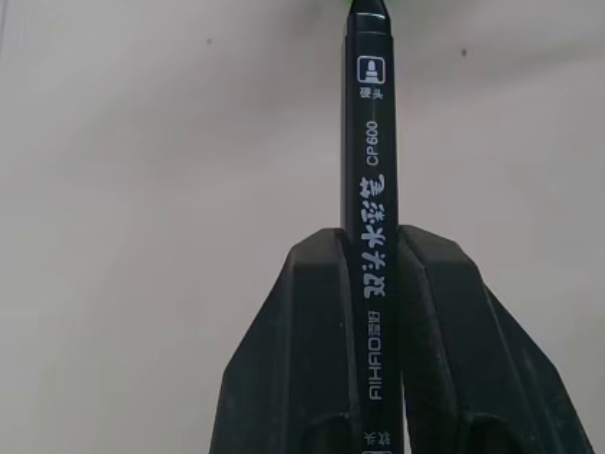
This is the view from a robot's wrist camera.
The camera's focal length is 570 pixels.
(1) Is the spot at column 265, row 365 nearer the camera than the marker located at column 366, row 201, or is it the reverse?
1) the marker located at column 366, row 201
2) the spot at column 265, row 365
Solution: 2
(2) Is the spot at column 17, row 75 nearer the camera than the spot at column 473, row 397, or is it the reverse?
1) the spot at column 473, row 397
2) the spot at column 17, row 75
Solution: 1
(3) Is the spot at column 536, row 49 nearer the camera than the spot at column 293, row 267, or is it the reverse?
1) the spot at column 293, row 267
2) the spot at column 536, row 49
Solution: 1
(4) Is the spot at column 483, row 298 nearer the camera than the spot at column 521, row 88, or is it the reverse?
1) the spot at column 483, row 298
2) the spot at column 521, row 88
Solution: 1
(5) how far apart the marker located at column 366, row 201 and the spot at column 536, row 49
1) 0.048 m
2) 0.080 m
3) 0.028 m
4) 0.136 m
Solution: 4
